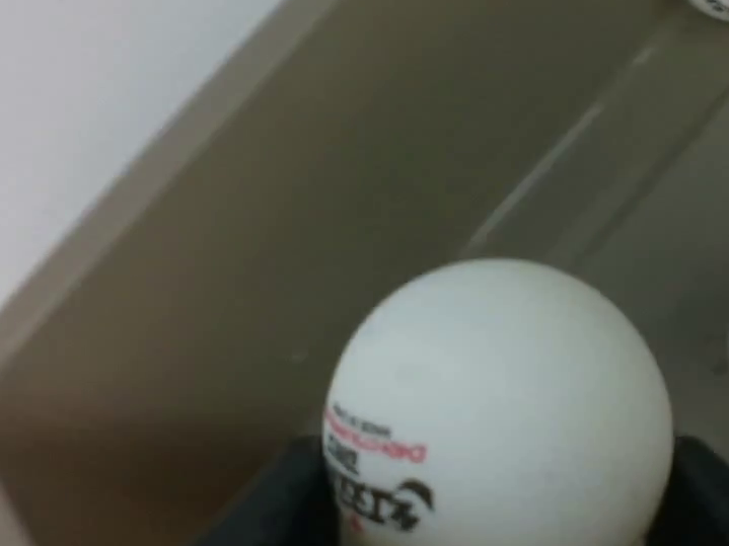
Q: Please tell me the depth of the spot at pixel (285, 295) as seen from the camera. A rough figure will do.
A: 27 cm
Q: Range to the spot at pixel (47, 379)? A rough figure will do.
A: 24 cm
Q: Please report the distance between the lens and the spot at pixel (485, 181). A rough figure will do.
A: 29 cm
